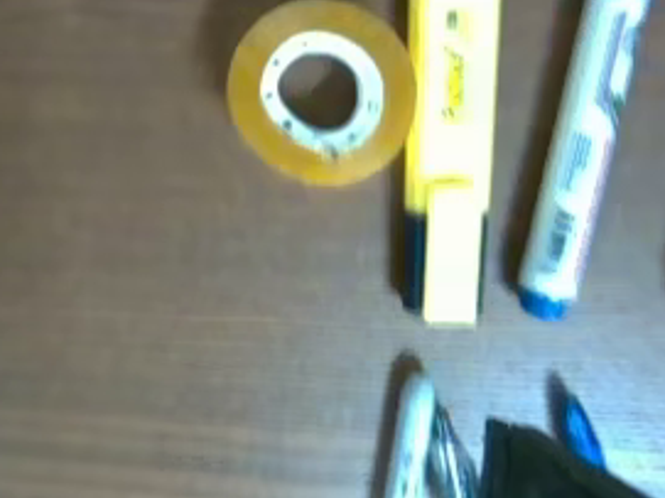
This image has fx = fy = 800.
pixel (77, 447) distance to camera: 27.5 cm.
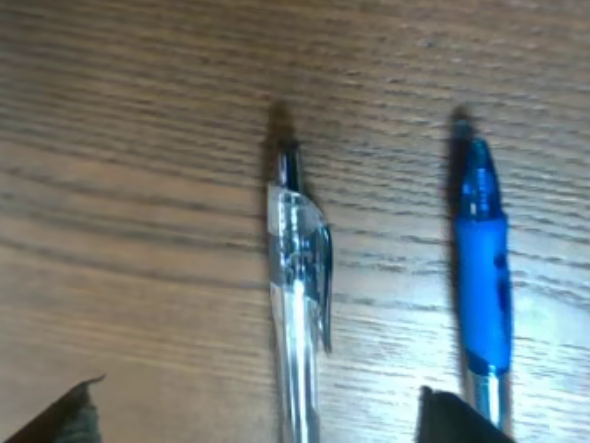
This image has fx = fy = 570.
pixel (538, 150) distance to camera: 12.9 cm.
